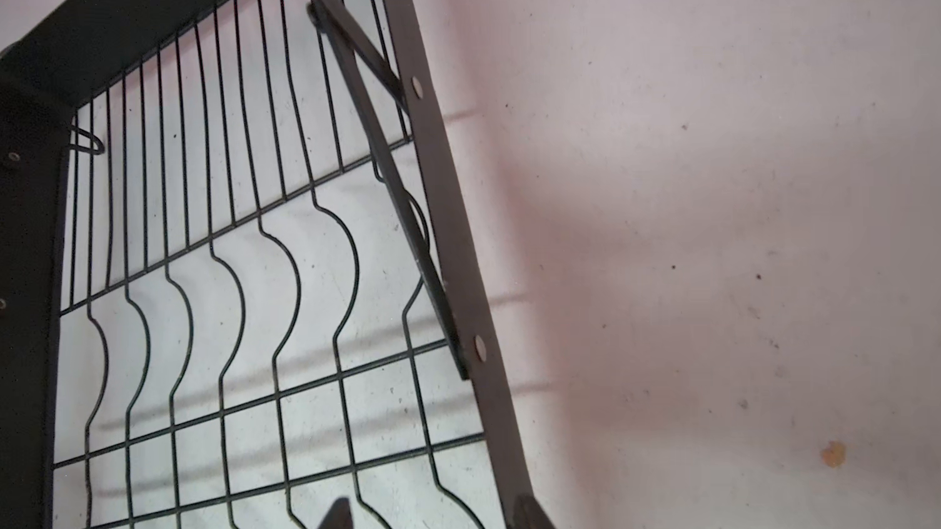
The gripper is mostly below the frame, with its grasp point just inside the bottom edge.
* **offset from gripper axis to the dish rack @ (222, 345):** 0.104 metres to the left; 0.041 metres down
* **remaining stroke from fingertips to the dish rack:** 0.123 metres
